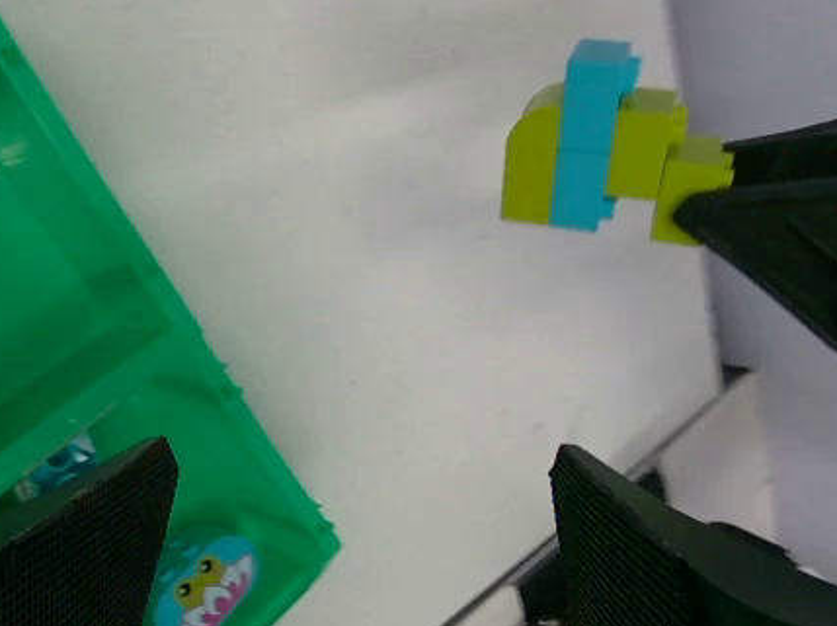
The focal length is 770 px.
In a y-up frame laid over the photo, is the y component of the offset vector from the light blue lego at x=580, y=205 toward the light blue brick at x=601, y=69 negative or positive?
=> positive
If detections are sorted by top-left-origin y in descending order, which comes first, the light blue brick at x=601, y=69 or the light blue lego at x=580, y=205?
=> the light blue lego
